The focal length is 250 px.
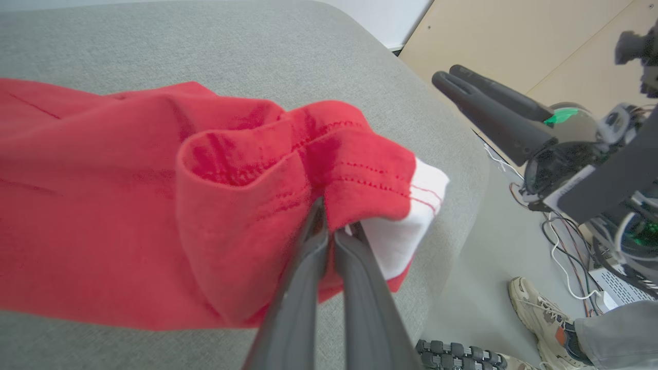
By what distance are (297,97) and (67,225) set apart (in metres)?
0.208

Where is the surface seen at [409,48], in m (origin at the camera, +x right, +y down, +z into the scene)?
(0.395, -0.620, 1.197)

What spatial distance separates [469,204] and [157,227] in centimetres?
32.3

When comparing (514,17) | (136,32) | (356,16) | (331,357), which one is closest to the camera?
(331,357)

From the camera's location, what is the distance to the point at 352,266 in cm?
7.1

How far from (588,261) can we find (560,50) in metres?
0.960

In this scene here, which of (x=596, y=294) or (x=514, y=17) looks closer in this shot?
(x=514, y=17)

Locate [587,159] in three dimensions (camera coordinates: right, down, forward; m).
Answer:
(0.129, -0.009, 0.118)

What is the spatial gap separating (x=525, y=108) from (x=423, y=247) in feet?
0.481

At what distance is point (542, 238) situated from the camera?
1.045 meters

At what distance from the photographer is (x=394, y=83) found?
1.309ft

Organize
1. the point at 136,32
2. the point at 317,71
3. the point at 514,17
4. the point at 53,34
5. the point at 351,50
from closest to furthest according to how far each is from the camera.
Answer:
1. the point at 53,34
2. the point at 136,32
3. the point at 317,71
4. the point at 351,50
5. the point at 514,17

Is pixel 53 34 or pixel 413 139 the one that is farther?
pixel 413 139

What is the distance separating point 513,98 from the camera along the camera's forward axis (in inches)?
6.94

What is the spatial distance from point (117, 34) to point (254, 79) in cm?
13.0

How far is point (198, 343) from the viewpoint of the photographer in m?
0.133

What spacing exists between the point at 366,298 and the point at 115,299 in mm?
143

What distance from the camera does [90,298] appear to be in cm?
12.5

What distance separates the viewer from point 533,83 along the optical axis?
967mm

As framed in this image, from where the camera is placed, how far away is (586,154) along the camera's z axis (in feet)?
0.391

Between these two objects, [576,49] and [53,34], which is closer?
[53,34]

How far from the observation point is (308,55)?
1.074ft

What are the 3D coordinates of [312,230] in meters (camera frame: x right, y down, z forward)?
(-0.005, 0.019, 0.089)
